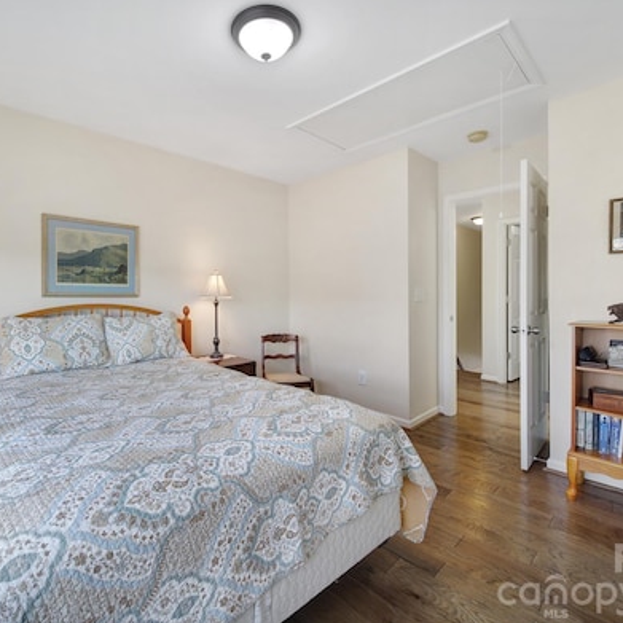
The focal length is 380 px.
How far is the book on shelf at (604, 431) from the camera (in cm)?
228.3
